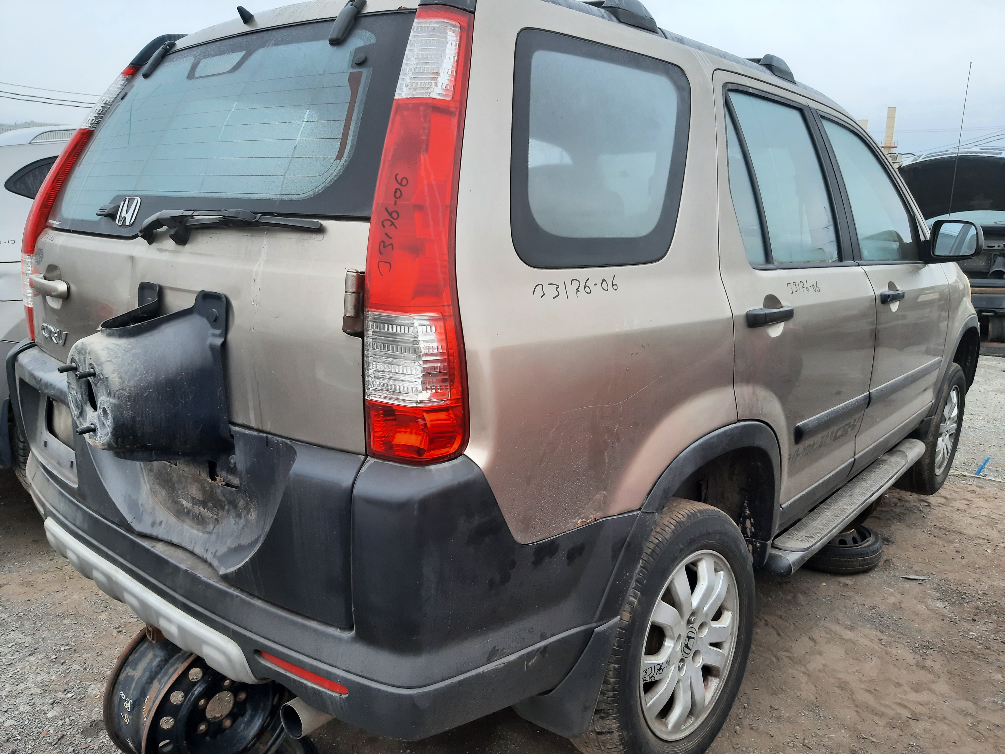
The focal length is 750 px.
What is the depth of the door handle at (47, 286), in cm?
180.7
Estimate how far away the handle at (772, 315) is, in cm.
175.0
